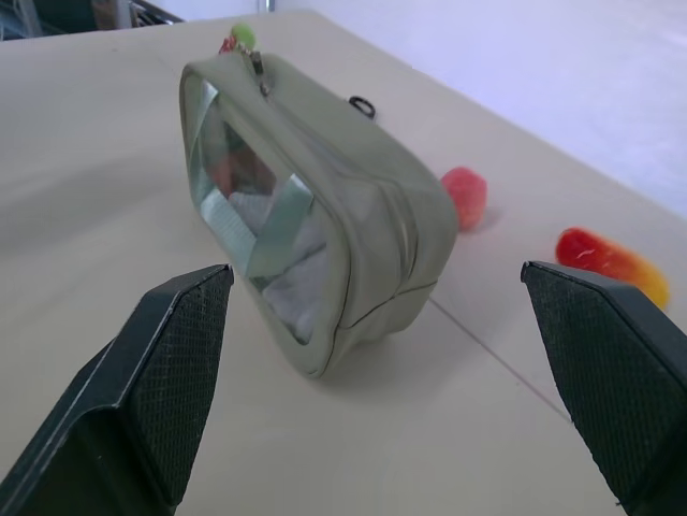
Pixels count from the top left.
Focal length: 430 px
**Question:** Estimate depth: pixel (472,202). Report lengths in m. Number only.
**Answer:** 0.449

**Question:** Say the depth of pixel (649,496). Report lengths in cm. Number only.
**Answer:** 6.3

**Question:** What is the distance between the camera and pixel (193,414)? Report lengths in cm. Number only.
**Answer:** 7.6

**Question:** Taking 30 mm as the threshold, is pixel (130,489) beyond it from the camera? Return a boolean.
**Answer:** True

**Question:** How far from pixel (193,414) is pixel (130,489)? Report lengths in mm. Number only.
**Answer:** 16

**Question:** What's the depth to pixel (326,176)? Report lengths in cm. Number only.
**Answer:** 25.3

